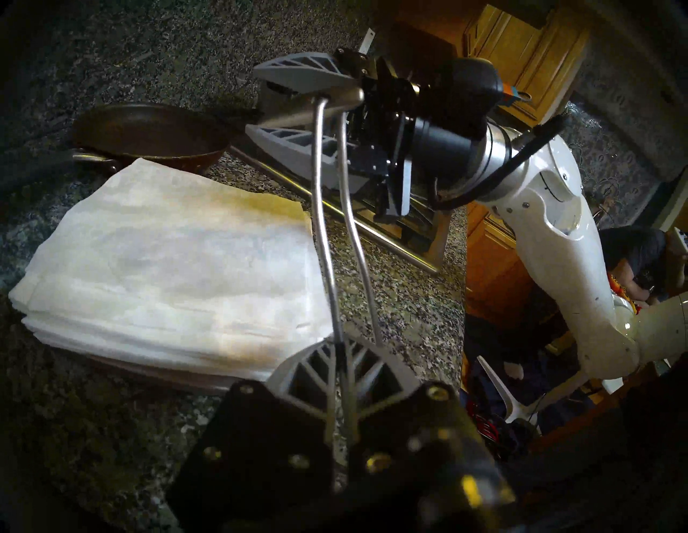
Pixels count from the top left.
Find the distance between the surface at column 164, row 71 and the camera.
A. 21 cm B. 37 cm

B

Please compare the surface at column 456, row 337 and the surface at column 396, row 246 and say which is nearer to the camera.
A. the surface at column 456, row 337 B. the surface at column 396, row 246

A

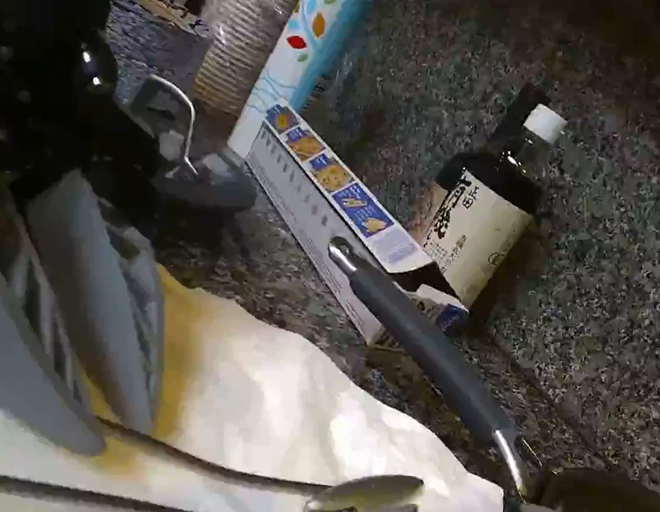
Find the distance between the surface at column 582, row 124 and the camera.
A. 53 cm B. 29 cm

A

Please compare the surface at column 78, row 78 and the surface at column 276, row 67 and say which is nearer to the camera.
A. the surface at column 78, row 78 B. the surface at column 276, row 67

A

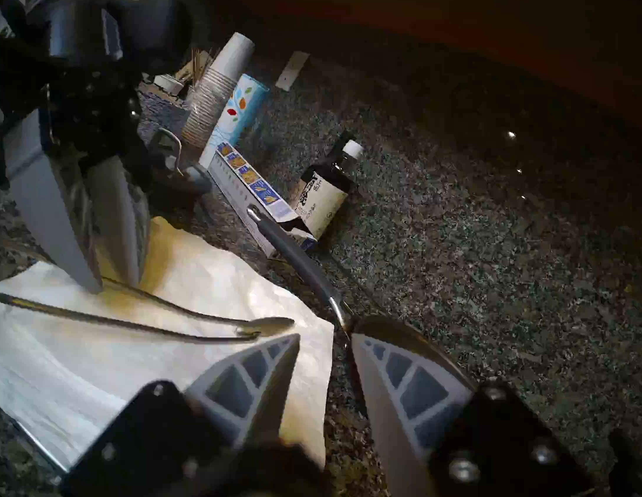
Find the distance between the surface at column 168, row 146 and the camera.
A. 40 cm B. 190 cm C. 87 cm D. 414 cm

A

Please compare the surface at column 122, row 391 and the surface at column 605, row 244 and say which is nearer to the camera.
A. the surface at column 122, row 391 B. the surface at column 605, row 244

A

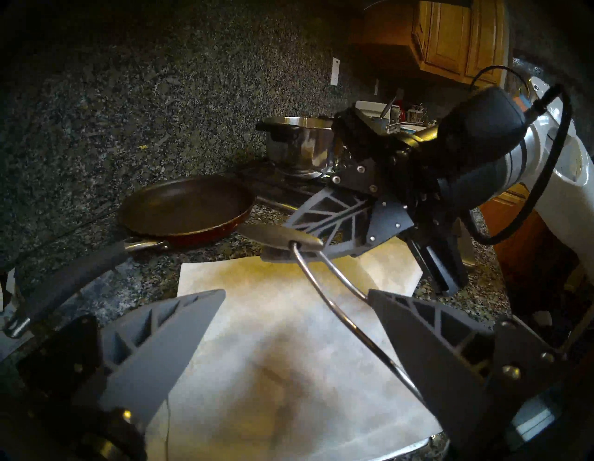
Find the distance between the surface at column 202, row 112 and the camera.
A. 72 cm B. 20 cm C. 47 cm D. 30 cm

C

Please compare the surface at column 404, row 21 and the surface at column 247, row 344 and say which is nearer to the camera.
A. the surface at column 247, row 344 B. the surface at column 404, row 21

A

